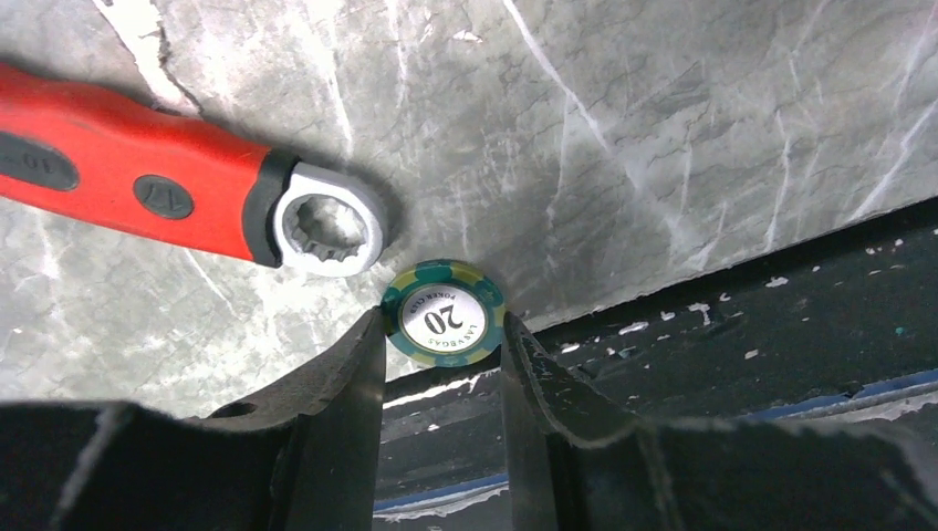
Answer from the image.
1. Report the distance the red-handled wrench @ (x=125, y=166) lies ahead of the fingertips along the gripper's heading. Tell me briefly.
The red-handled wrench @ (x=125, y=166): 9 mm.
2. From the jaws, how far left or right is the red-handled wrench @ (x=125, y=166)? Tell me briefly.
Best guess: 76 mm left.
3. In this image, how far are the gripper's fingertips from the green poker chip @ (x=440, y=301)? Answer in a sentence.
I'd put it at 9 mm.
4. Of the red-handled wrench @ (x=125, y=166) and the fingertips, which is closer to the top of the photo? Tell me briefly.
The red-handled wrench @ (x=125, y=166) is nearer the top of the photo than the fingertips.
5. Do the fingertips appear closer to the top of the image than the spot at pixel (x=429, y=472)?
Yes.
